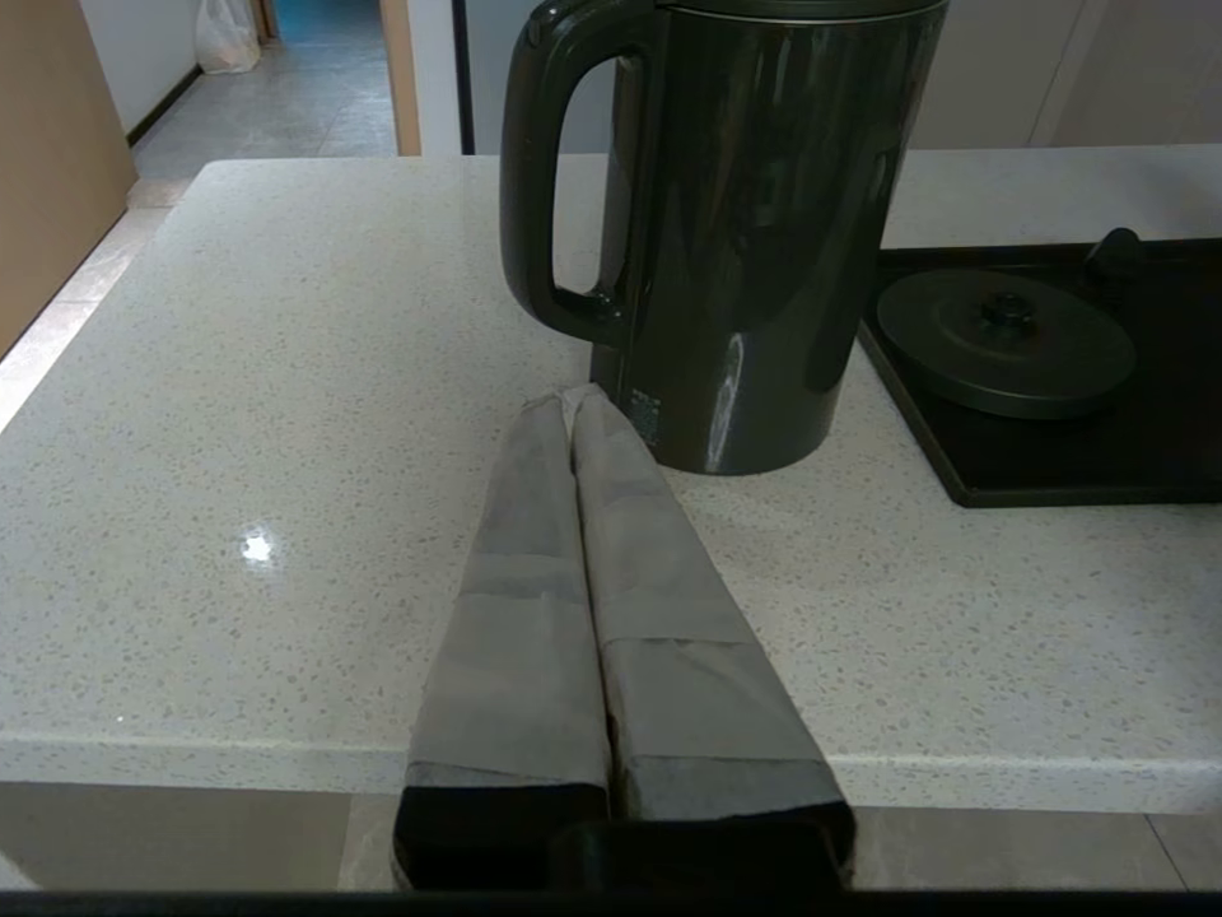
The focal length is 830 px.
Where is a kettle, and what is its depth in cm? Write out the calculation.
Position in the image: (756, 231)
Edge pixels: (499, 230), (881, 239)
Size in pixels = √((881 − 499)² + (239 − 230)²) = 382 px
Actual size ≈ 17.3 cm
Distance from the camera = focal length × actual size / size in pixels = 830 × 17.3 / 382 = 37.6 cm
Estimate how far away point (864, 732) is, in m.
0.335
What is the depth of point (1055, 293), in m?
0.534
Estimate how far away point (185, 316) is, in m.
0.605
